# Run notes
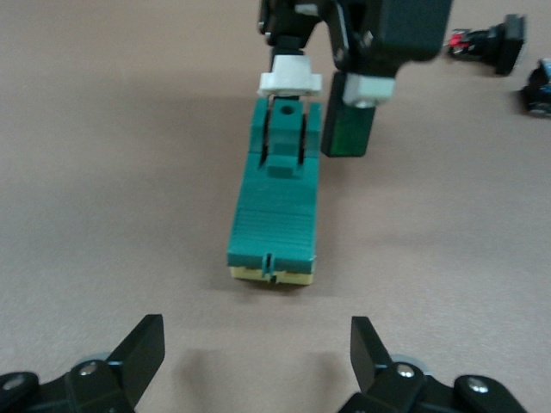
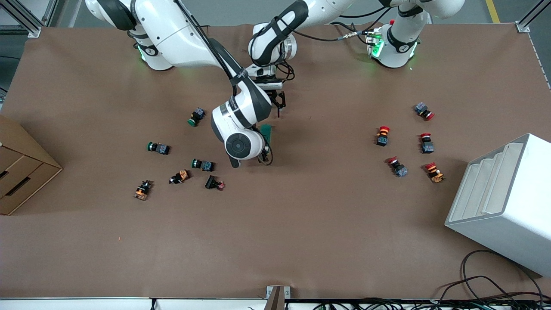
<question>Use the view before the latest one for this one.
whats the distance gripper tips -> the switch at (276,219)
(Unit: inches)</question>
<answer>approx. 2.3in</answer>
